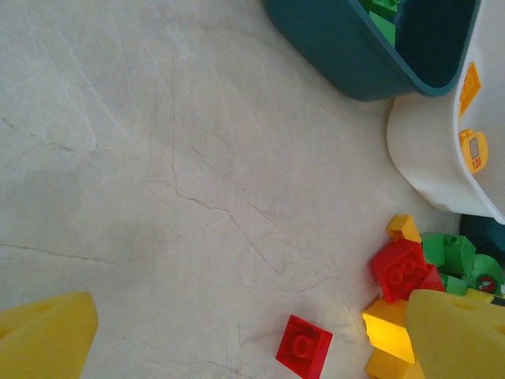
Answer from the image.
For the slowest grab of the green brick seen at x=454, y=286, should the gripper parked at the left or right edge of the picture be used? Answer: Left
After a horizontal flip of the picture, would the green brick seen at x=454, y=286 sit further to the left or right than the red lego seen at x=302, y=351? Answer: Left
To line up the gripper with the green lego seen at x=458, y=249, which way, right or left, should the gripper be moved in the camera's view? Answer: Right
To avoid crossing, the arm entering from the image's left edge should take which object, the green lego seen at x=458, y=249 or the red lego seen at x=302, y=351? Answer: The red lego
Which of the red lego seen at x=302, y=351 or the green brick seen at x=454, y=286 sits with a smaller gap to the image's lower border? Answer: The red lego
